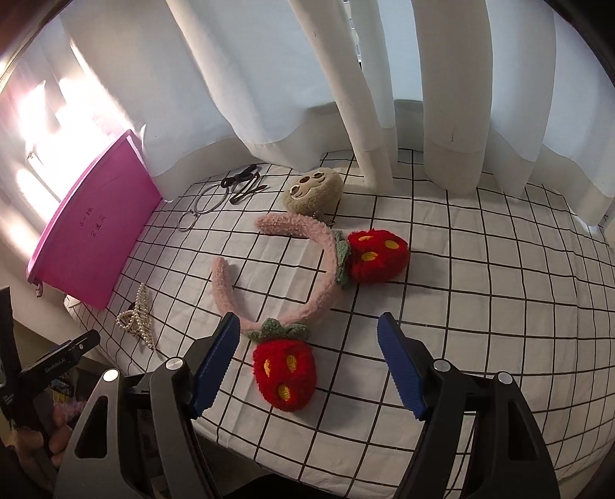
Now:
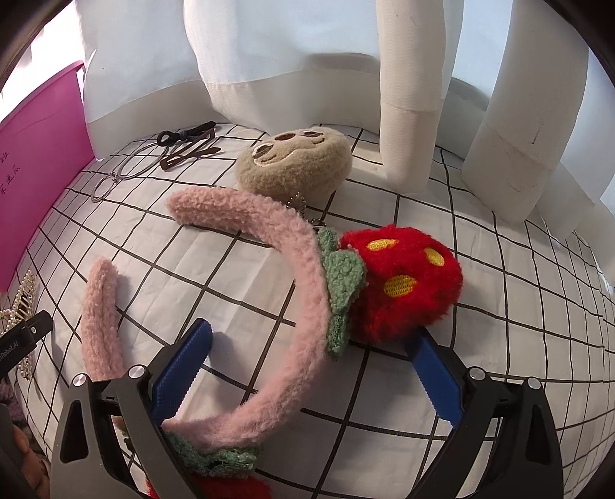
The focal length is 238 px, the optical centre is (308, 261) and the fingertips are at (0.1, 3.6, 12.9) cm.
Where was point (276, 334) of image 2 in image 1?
[316, 277]
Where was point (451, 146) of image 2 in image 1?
[417, 147]
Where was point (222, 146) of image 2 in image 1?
[266, 182]
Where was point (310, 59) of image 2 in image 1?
[308, 112]
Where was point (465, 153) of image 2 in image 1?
[423, 153]
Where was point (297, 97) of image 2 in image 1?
[306, 141]
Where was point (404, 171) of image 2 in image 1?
[375, 182]
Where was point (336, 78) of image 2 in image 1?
[329, 120]
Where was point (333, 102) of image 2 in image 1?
[331, 136]
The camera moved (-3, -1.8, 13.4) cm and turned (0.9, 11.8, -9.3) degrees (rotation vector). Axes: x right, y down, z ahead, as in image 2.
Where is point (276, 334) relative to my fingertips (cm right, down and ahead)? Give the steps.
In image 1: (316, 277)
Lens distortion: small
With the camera's turn undone = (316, 277) rotated by (-0.9, -11.8, 9.3) degrees = (264, 278)
Parallax in y = 278 - 334 = -56 px
Pixels from centre = 278 - 261 = 17 px
Depth = (focal length · move down - pixels from centre · move ahead) / parallax = (238 · (-1.8) - 17 · 13.4) / (-56) = (-428.4 - 227.8) / (-56) = -656.2 / (-56) = 11.7 cm
Right of the camera ≈ -1.6 cm
Down from the camera ≈ 3.8 cm
From the fingertips = (right, down, depth) - fingertips = (-1.6, 3.8, 11.7) - (0.1, 3.6, 12.9) = (-1.7, 0.2, -1.2) cm
Between the fingers? yes
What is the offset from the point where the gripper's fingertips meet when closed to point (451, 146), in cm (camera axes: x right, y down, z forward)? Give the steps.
In image 1: (417, 147)
Lens distortion: too large to triangulate
Depth ≈ 20.7 cm
Right of the camera ≈ 15.9 cm
Down from the camera ≈ -12.8 cm
From the fingertips = (right, down, depth) - fingertips = (15.9, -12.8, 20.7) - (0.1, 3.6, 12.9) = (15.8, -16.4, 7.8) cm
Between the fingers? no
